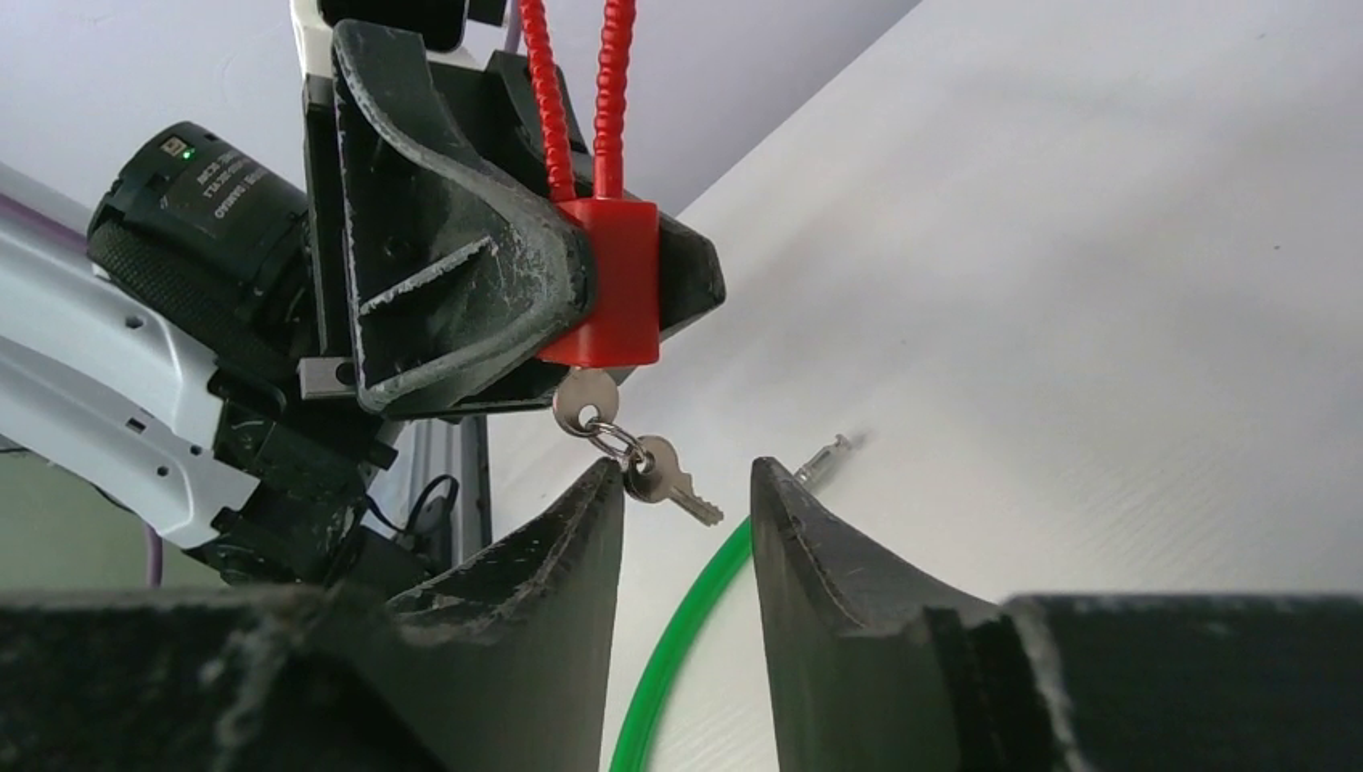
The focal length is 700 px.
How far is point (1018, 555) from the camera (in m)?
0.253
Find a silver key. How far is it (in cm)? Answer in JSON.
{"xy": [589, 390], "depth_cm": 14.1}
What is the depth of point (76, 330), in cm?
26.9
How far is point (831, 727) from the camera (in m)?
0.068
